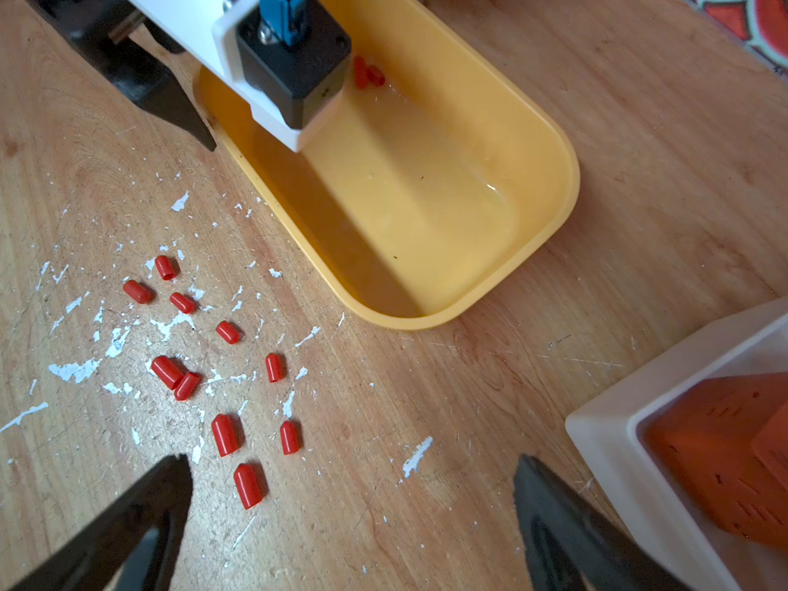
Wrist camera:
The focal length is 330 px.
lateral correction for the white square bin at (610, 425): Right
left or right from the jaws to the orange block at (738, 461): Right
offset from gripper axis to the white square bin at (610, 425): Right: 12.2 cm; down: 3.9 cm
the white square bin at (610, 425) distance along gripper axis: 5.5 cm
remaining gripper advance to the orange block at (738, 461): 4.5 cm
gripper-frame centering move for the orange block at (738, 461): Right: 18.0 cm; down: 5.0 cm
